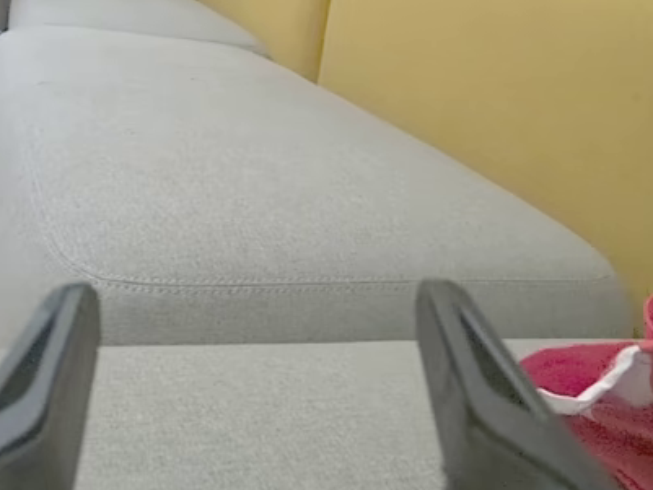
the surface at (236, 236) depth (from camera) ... 623 mm
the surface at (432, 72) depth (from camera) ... 1239 mm
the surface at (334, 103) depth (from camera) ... 1169 mm
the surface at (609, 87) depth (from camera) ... 882 mm
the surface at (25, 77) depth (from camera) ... 1057 mm
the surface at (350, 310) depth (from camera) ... 627 mm
